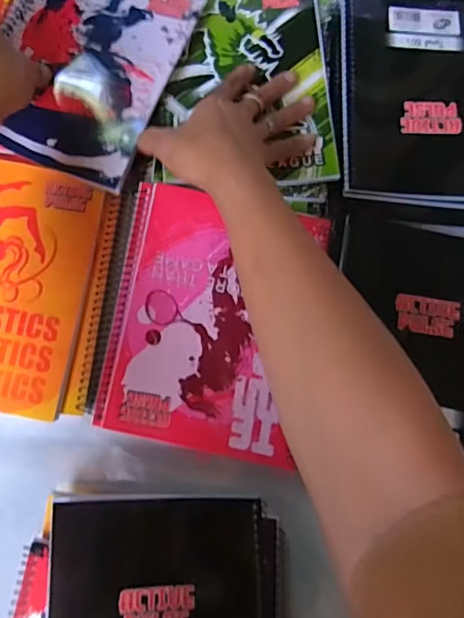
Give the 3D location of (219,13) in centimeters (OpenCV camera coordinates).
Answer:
(-1.2, -26.6, 45.1)

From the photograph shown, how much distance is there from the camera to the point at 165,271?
0.418 metres

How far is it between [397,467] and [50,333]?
0.262 metres

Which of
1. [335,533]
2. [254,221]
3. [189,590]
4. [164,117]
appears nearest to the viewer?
[335,533]

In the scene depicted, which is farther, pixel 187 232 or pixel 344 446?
pixel 187 232

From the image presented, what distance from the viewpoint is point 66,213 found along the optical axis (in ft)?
1.356

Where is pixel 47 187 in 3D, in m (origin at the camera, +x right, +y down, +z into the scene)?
(-0.153, -0.101, 0.412)

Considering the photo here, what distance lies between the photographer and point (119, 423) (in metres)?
0.399

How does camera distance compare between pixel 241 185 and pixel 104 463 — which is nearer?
pixel 241 185

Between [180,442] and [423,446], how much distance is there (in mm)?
198

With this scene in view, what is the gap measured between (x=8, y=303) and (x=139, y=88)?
205 mm

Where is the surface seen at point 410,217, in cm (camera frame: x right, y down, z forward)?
(14.5, -7.9, 45.8)

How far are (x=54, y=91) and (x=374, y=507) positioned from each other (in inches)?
14.92

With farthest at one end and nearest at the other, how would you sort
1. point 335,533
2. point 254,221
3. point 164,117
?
1. point 164,117
2. point 254,221
3. point 335,533

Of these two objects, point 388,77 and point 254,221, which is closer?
point 254,221

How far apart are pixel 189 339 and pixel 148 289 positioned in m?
0.051

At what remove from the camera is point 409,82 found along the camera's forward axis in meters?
0.464

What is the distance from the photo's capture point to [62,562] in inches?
14.26

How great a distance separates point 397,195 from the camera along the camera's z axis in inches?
18.14

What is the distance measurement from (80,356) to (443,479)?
10.36 inches

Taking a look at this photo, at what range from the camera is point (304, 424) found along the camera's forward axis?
280 millimetres

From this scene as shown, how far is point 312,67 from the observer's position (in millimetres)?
456

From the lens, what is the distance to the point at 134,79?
41.8 centimetres
